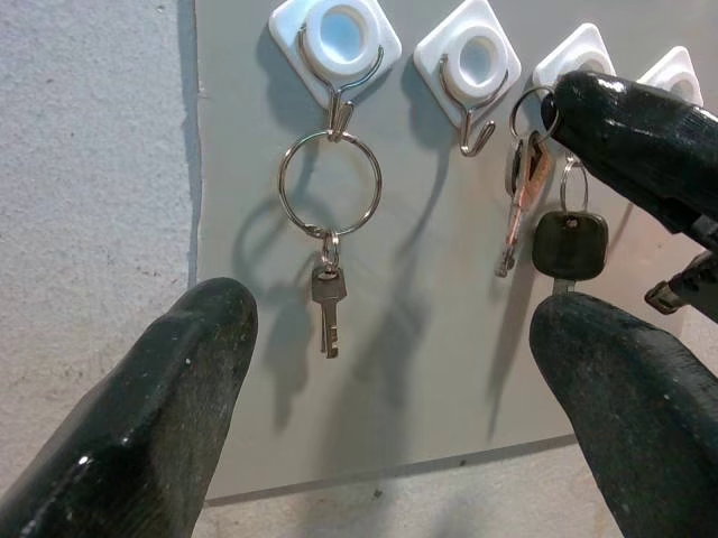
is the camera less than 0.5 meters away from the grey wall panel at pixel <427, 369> yes
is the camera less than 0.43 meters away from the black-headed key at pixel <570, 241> yes
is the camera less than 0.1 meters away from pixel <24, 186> no
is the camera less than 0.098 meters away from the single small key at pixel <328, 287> no
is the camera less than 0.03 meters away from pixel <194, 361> no
